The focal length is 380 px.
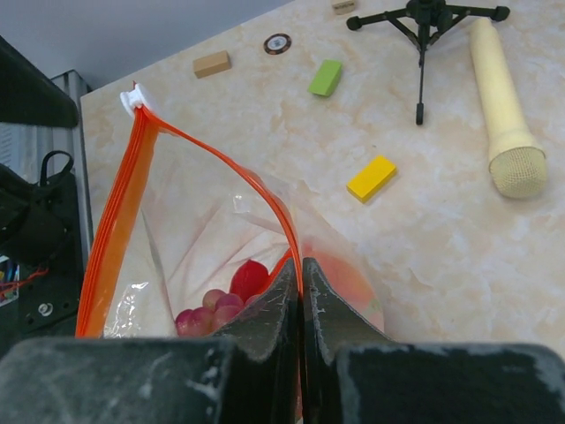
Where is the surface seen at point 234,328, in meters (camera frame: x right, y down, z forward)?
(-0.010, 0.025, 0.083)

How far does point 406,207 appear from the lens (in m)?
0.375

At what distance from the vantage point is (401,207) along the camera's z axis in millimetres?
376

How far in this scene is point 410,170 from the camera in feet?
1.288

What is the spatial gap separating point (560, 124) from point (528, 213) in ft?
0.368

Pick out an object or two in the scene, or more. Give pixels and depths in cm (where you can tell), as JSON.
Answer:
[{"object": "orange-red zipper", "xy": [119, 212]}, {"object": "yellow block", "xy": [371, 177], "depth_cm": 38.7}, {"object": "green block", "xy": [325, 78], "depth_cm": 46.4}]

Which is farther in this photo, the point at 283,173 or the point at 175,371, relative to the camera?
the point at 283,173

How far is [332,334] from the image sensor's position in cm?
7.7

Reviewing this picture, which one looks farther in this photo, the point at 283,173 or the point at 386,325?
the point at 283,173

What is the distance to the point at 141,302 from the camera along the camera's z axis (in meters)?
0.361

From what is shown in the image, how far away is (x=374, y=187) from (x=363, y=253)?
0.068 m

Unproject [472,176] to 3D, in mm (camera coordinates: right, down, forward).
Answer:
(192, -36, 371)

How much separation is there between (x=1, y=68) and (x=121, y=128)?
38.3 centimetres

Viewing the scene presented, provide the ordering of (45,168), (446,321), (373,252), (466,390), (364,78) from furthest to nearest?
(45,168) > (364,78) > (373,252) > (446,321) > (466,390)

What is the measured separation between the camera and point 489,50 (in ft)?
1.317

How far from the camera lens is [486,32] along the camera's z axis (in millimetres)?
418

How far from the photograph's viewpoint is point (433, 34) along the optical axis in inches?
17.46

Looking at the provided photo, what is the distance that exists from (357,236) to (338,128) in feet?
0.457
